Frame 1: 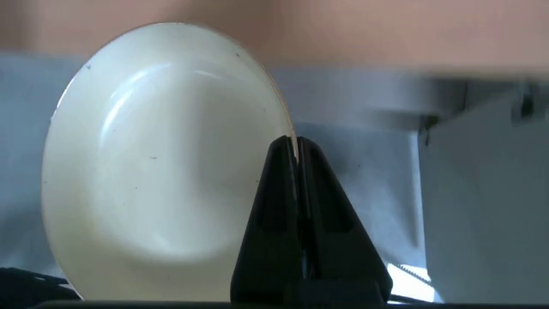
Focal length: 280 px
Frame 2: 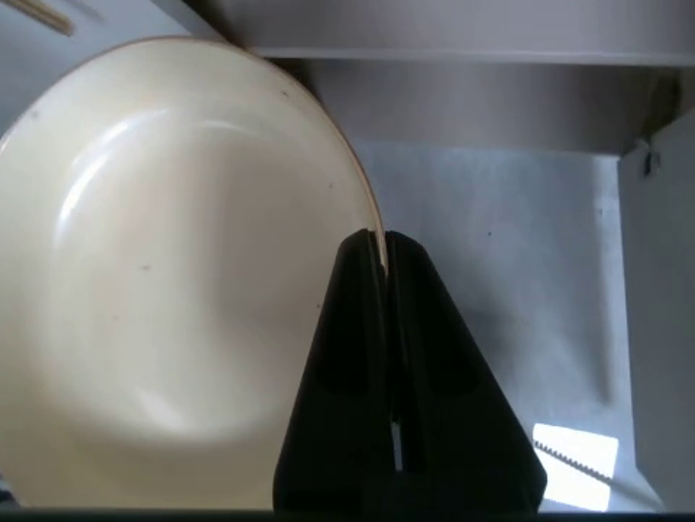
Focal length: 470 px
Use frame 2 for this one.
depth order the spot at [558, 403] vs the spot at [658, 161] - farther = the spot at [558, 403]
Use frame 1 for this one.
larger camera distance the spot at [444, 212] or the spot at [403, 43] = the spot at [444, 212]
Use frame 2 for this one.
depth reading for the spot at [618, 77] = 0.559 m
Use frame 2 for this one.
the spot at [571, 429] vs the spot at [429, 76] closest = the spot at [429, 76]
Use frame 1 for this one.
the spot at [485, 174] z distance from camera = 0.354 m
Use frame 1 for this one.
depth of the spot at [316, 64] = 0.203 m
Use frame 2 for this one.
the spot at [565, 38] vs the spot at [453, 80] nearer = the spot at [565, 38]
